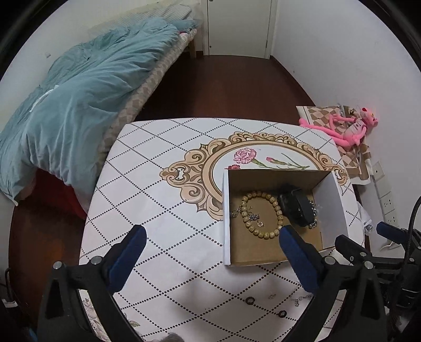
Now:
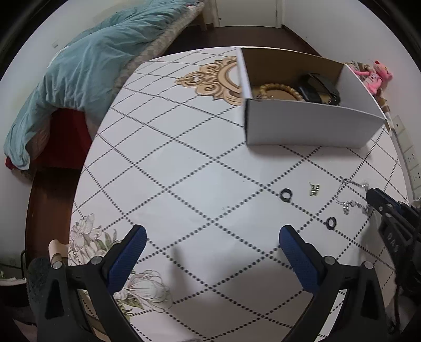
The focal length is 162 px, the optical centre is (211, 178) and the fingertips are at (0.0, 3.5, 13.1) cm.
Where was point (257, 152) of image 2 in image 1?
[233, 270]
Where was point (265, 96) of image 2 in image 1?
[244, 212]
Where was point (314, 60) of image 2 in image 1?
[294, 174]
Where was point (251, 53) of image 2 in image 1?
[236, 174]
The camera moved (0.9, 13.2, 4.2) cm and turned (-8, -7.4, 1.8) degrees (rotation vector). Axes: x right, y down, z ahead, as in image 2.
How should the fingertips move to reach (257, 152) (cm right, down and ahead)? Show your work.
In image 1: (233, 270)
Lens distortion: too large to triangulate
Depth ≈ 17.8 cm
Right of the camera ≈ 5.2 cm
Down from the camera ≈ -3.0 cm
From the fingertips = (right, down, depth) − fingertips = (5.2, -3.0, 17.8) − (0.0, 3.5, 13.1) = (5.2, -6.5, 4.7) cm
Would closing now pinch that exact spot? no
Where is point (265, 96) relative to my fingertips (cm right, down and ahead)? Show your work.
In image 1: (244, 212)
Lens distortion: too large to triangulate
Depth ≈ 20.1 cm
Right of the camera ≈ 7.6 cm
Down from the camera ≈ -11.7 cm
From the fingertips = (right, down, depth) − fingertips = (7.6, -11.7, 20.1) − (0.0, 3.5, 13.1) = (7.6, -15.2, 7.0) cm
Would closing now pinch that exact spot? no
